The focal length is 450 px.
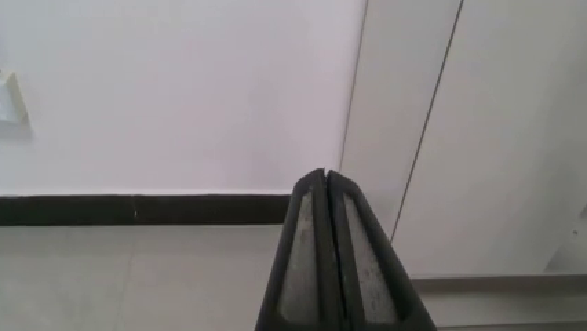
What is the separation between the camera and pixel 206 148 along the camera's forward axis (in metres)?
0.881

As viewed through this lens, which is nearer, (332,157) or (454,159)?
(454,159)

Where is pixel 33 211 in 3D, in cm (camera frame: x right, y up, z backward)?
(-53.1, -9.5, -90.9)

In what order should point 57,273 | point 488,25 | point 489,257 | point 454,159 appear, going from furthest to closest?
point 57,273 > point 489,257 > point 454,159 > point 488,25

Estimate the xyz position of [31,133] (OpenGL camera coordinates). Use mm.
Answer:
(-479, 58, -823)

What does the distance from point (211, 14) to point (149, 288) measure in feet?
1.659

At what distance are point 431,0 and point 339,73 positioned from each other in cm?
35.5

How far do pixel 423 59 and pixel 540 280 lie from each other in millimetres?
604

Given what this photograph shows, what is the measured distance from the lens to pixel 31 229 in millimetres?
927

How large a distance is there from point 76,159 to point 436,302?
2.409 feet

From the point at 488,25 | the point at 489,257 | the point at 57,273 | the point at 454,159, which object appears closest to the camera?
the point at 488,25

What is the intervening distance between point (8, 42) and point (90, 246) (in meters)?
0.403

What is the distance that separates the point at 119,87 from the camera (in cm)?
79.4

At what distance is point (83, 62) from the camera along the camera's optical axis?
763 mm

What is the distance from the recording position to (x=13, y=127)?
81.4 cm

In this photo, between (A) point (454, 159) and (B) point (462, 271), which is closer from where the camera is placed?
(A) point (454, 159)

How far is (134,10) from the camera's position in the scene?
2.384 ft

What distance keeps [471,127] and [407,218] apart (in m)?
0.152

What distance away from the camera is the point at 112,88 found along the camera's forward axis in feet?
2.608

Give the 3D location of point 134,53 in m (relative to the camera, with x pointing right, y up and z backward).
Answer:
(-0.265, 0.185, -0.764)

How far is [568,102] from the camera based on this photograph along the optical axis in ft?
1.777

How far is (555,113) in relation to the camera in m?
0.549

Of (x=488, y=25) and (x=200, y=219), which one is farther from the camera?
(x=200, y=219)
